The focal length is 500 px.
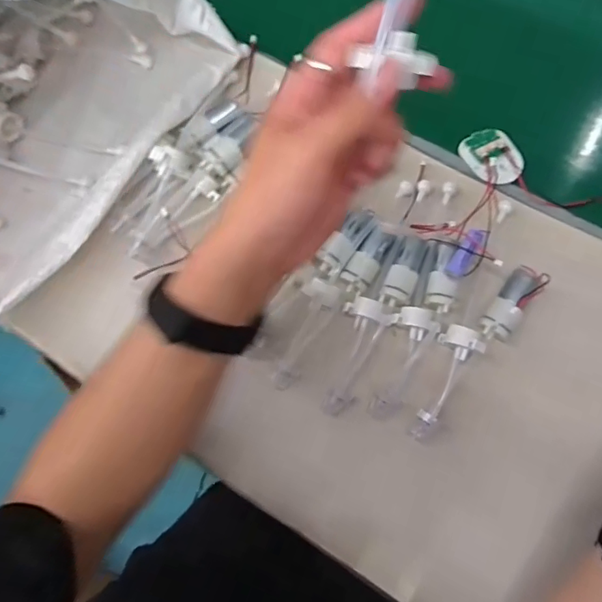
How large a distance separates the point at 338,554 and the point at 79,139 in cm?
44.4

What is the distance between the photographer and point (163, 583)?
52.9 centimetres

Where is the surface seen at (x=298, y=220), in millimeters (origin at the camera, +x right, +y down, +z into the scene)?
(-1, -42, 258)

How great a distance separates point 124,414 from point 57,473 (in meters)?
0.054

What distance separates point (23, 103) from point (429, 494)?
54.4cm

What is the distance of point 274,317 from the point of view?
1.414 ft

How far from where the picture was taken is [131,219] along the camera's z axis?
18.55 inches

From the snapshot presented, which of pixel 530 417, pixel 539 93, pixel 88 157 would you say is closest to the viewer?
pixel 530 417

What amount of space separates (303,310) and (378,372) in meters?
0.080

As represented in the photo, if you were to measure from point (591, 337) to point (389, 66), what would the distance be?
0.991 feet

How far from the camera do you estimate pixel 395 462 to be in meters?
0.409

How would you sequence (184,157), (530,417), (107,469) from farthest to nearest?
1. (184,157)
2. (530,417)
3. (107,469)

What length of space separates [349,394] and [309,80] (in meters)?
0.257

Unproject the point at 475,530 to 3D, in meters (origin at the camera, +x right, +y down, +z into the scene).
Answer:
(0.132, 0.170, 0.389)

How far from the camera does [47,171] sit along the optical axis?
516 mm

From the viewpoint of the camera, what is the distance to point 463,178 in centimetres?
43.5

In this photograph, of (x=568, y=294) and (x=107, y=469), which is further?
(x=568, y=294)

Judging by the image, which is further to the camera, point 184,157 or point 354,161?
point 184,157

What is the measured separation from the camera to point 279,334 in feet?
1.414

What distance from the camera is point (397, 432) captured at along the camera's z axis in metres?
0.409

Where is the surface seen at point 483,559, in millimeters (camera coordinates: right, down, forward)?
(136, 188, 385)

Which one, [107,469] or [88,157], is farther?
[88,157]

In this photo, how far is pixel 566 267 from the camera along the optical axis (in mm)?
413
